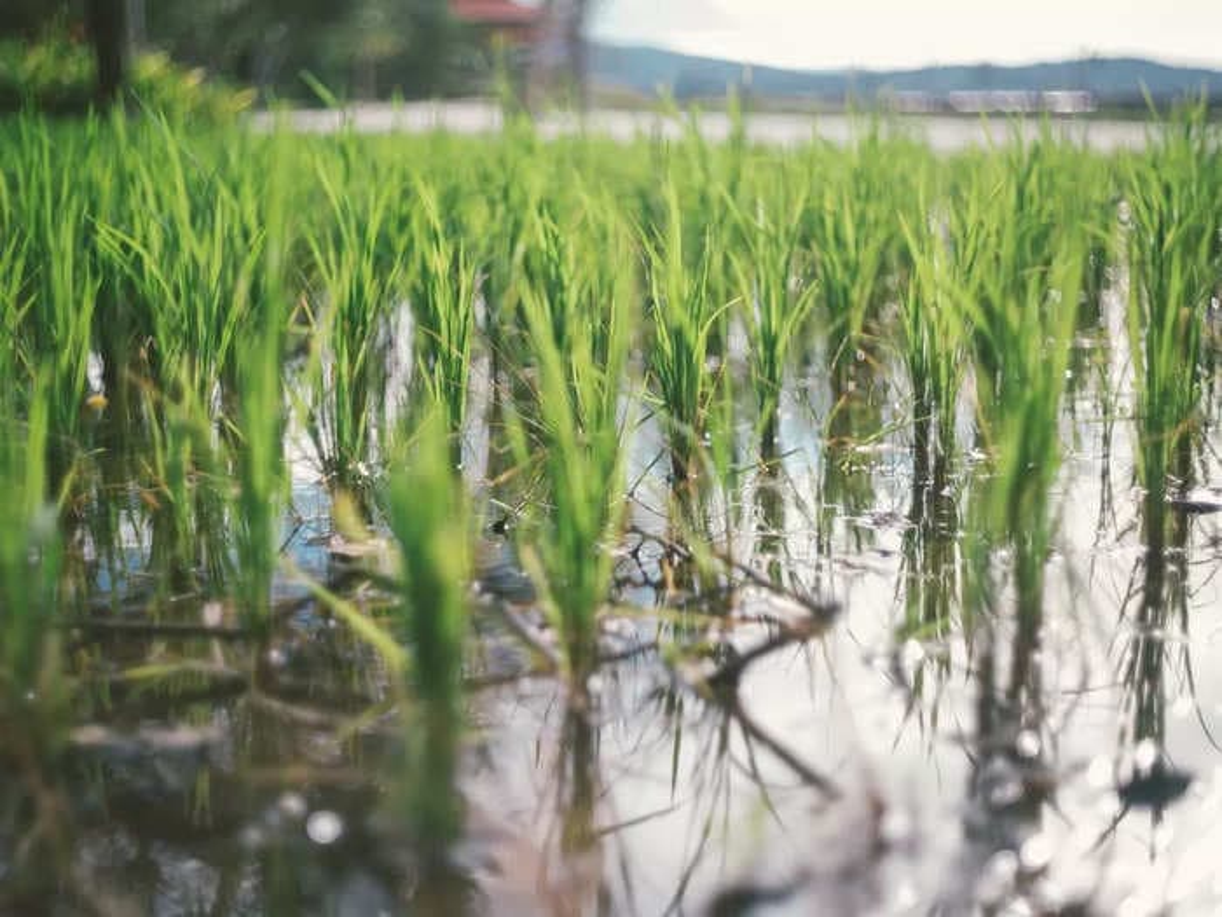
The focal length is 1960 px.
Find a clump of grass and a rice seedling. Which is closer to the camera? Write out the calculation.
Clump of grass: pixel (1020, 371), depth ≈ 108.4 cm
Rice seedling: pixel (575, 449), depth ≈ 94.9 cm
Comparison: 94.9 < 108.4
Closer: rice seedling
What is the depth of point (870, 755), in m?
0.91
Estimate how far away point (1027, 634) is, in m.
1.01
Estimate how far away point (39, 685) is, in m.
0.92
